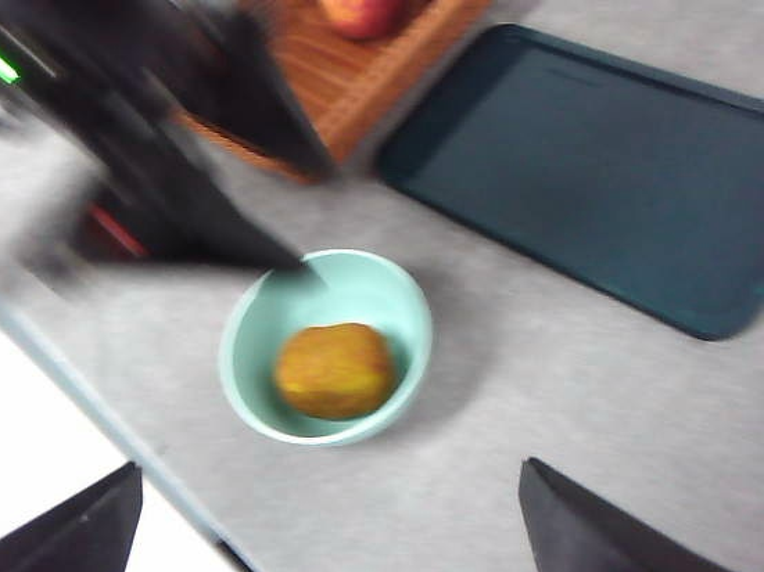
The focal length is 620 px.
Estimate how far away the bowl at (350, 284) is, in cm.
37.4
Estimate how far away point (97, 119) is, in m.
0.209
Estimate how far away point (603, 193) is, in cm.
39.7
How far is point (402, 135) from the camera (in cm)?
46.6
